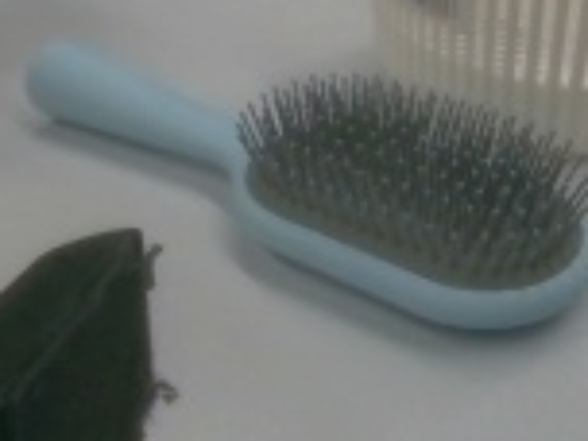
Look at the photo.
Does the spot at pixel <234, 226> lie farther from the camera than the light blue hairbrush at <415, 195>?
yes
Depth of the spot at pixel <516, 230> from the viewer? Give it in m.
0.230m
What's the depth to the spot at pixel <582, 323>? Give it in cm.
23.6cm
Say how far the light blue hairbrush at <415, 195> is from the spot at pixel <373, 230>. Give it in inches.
0.6in
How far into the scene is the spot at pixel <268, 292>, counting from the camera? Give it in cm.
25.6cm
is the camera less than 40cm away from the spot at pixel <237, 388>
yes
